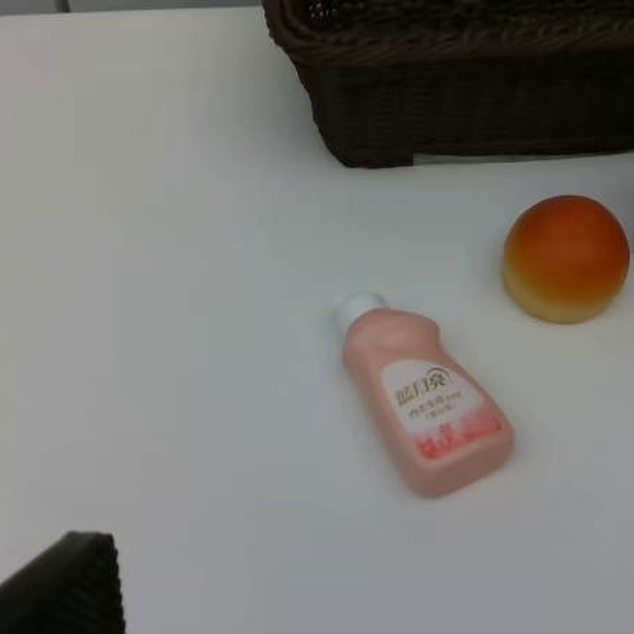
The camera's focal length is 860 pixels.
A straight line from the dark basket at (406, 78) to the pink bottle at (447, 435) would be 21 centimeters long.
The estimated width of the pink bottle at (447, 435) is 5 centimeters.
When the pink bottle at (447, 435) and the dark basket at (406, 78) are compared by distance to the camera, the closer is the pink bottle.
